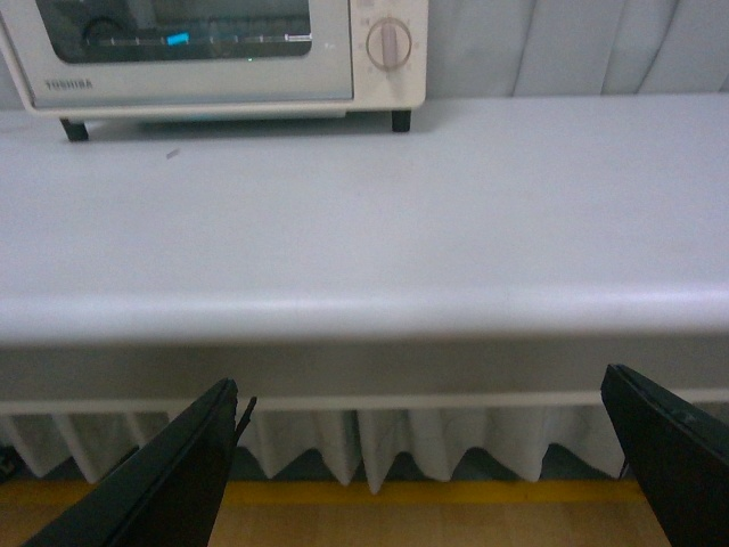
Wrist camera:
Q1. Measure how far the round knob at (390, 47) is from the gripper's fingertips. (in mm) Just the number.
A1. 407

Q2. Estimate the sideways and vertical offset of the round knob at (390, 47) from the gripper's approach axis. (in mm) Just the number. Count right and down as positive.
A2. [14, -46]

